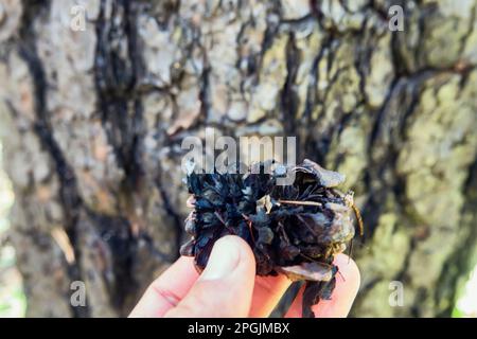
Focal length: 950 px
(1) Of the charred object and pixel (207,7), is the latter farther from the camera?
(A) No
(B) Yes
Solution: B
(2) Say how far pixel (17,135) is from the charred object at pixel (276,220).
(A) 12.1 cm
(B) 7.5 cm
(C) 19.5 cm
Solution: C
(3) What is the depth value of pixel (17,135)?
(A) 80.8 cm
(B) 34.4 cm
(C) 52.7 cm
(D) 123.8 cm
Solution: C
